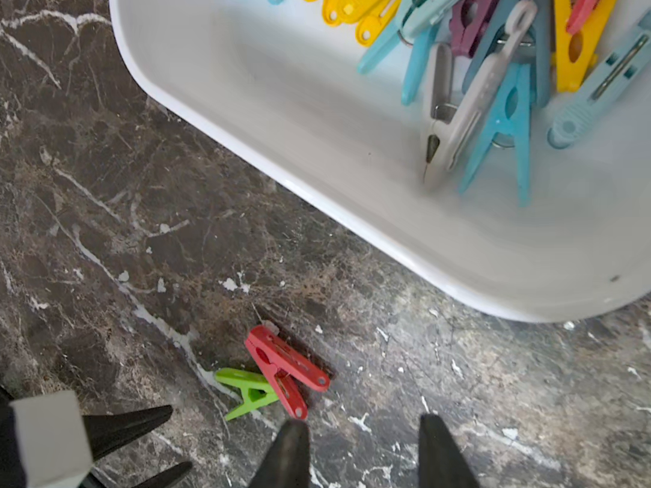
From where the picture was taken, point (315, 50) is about 210 mm away.
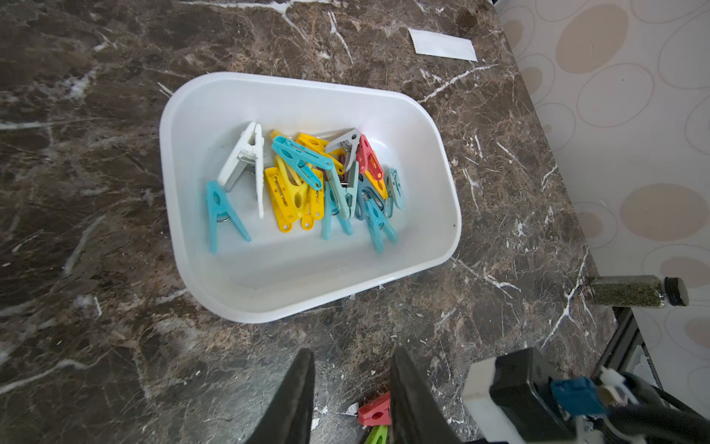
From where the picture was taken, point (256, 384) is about 202 mm away.
